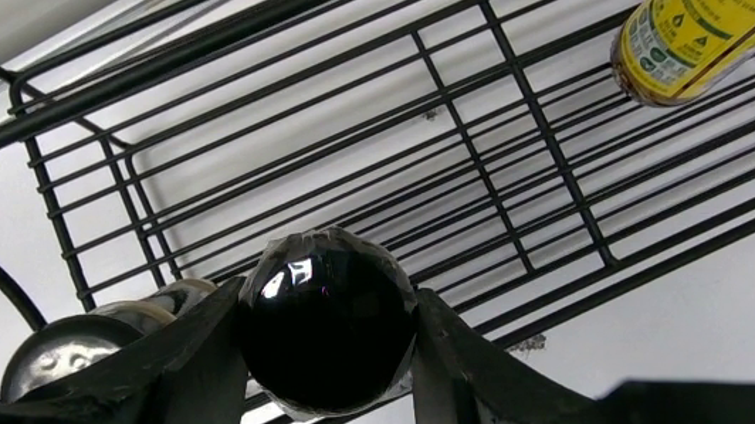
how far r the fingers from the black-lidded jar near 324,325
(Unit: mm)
That's about 29 mm.
